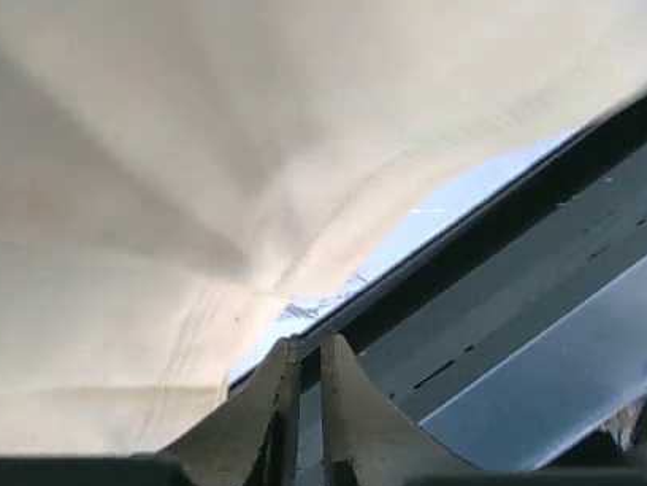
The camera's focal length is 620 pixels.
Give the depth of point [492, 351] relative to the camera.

about 31.9 centimetres

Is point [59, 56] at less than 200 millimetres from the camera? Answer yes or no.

yes

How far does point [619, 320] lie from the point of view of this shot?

about 41.2 centimetres

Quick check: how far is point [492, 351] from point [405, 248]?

about 13.3 centimetres

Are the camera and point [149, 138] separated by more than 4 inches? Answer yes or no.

yes

